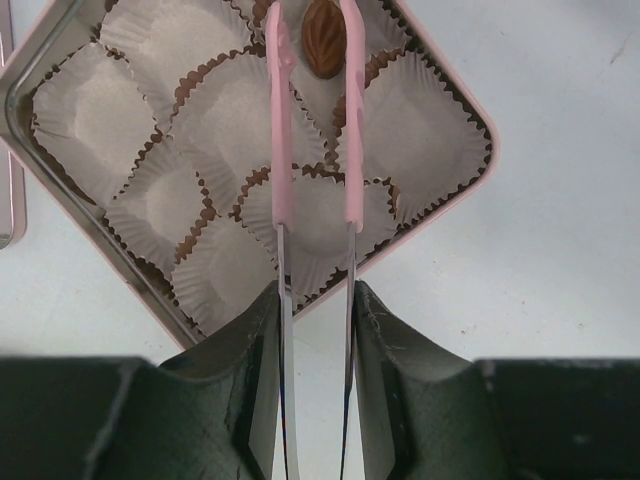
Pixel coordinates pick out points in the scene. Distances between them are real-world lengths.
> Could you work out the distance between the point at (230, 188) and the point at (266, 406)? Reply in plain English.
From the point at (230, 188) to the point at (266, 406) it is 14.0 cm.
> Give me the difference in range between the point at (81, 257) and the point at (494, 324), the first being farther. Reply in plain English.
Along the viewing axis, the point at (81, 257) lies beyond the point at (494, 324) by 3.8 cm.
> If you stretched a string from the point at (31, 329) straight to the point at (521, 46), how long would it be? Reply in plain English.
distance from the point at (31, 329) to the point at (521, 46) is roughly 36.6 cm
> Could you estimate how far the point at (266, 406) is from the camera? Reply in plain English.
The distance between the lens and the point at (266, 406) is 9.5 cm.
